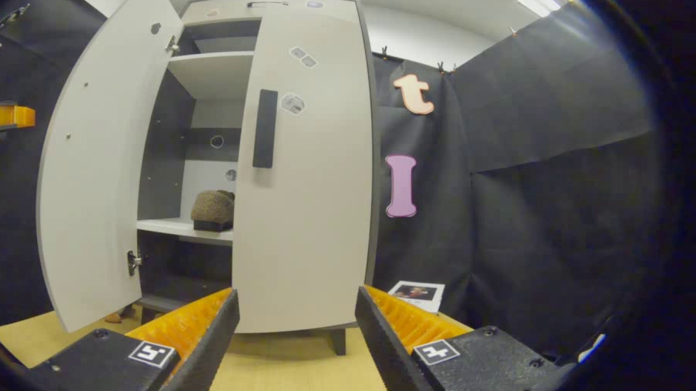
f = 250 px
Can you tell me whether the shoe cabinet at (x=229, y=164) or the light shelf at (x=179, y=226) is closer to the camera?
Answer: light shelf
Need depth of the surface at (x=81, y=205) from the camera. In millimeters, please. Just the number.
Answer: 203
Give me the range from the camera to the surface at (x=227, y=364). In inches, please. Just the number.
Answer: 13.6
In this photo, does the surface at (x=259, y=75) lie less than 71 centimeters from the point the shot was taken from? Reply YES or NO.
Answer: YES
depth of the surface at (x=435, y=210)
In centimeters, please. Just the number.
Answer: 114.0
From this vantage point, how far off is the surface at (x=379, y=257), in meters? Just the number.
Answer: 1.073
